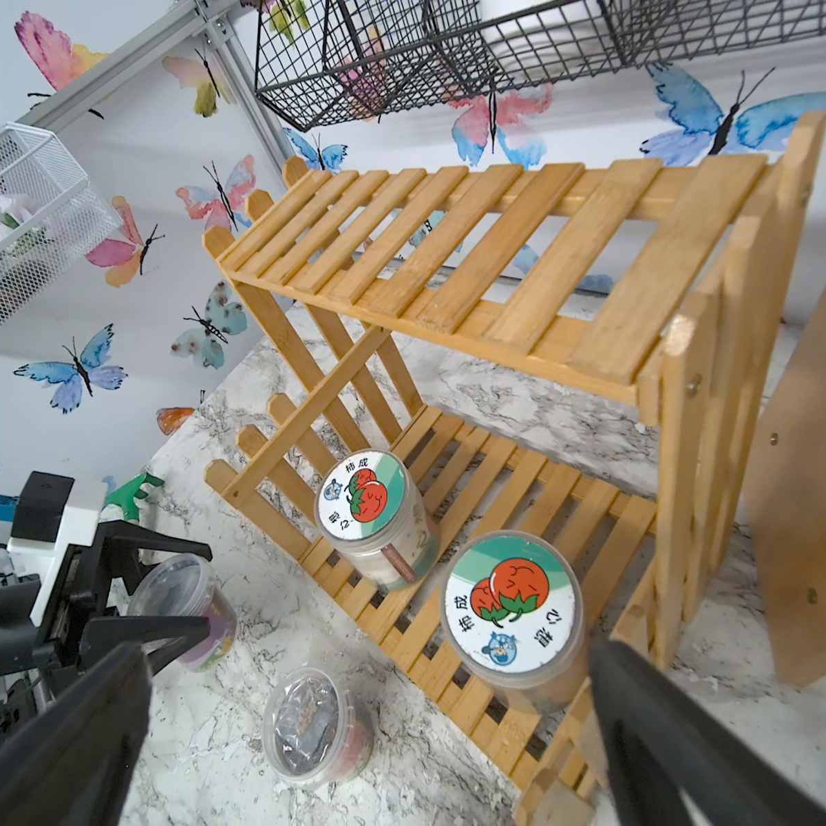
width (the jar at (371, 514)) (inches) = 3.0
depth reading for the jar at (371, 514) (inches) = 14.0
